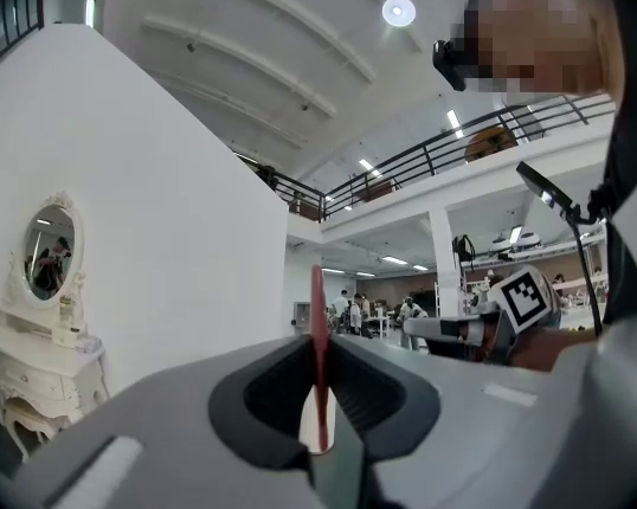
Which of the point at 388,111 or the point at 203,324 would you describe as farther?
the point at 388,111

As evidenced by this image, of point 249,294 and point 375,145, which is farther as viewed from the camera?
point 375,145

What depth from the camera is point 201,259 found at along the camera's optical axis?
109.9 centimetres

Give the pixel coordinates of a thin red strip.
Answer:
(319, 294)

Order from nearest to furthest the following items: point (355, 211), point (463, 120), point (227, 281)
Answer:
point (227, 281) → point (355, 211) → point (463, 120)

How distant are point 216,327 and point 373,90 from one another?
5700 millimetres

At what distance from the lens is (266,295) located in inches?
53.89

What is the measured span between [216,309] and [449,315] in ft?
8.112

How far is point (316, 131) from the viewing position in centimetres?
496.7

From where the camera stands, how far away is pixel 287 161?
19.831 ft

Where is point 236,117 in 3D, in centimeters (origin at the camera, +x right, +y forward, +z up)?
(-247.3, 430.2, 407.6)

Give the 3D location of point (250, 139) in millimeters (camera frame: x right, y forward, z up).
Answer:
(-2267, 5124, 3820)

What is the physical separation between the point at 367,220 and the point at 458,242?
150.2 centimetres

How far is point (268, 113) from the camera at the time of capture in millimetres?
4300

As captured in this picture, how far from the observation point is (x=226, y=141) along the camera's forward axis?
16.604 feet

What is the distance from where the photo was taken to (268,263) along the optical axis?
1.426 meters

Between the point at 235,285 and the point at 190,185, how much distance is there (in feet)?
2.656

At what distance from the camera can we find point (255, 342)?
1.238 meters
